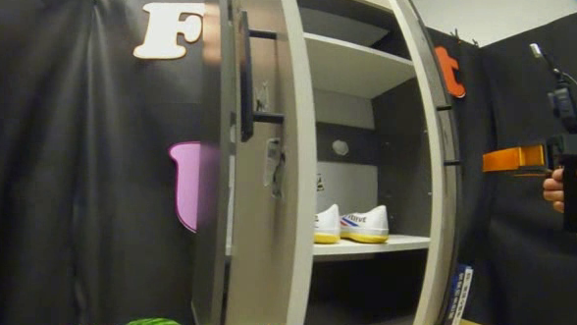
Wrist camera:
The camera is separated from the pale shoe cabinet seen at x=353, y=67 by 723 millimeters.
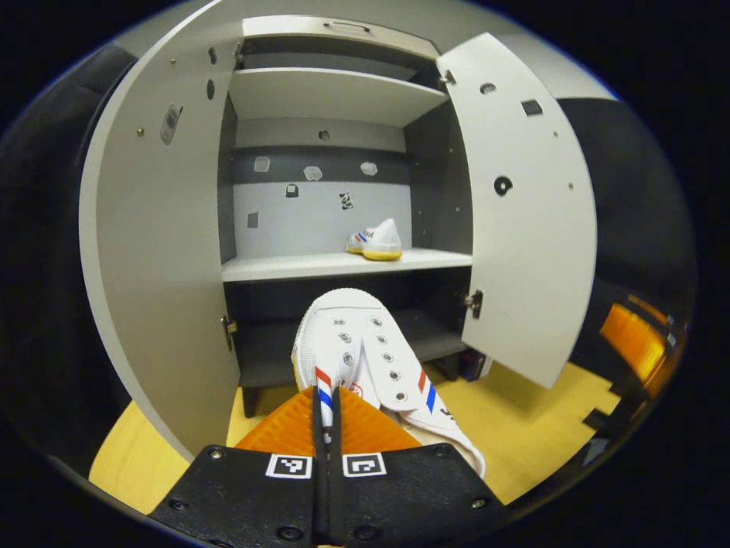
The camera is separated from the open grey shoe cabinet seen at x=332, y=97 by 427 millimeters.
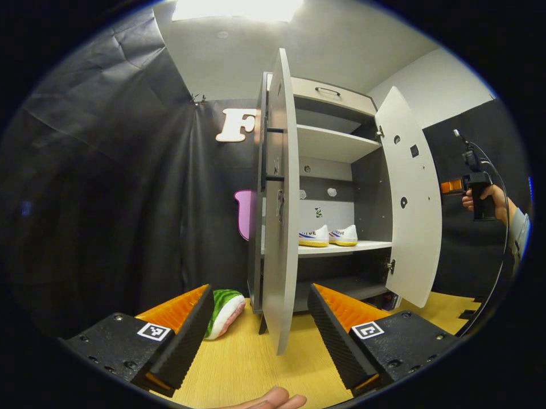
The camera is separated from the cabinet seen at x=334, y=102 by 580 millimeters.
